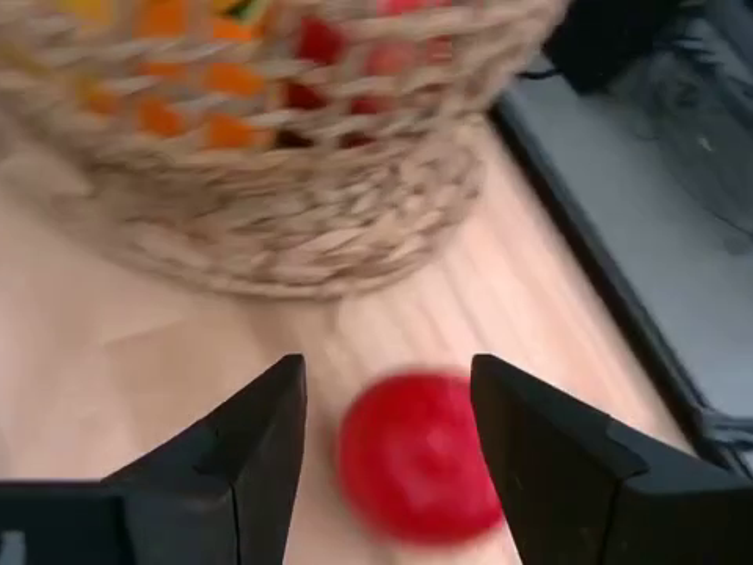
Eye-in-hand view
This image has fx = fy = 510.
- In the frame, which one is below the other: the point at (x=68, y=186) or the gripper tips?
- the gripper tips
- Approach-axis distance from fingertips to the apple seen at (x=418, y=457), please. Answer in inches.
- approximately 2.6 in
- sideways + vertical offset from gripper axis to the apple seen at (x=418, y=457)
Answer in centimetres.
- right by 1.6 cm, down by 7.6 cm
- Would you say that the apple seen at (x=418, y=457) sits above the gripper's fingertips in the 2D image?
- no
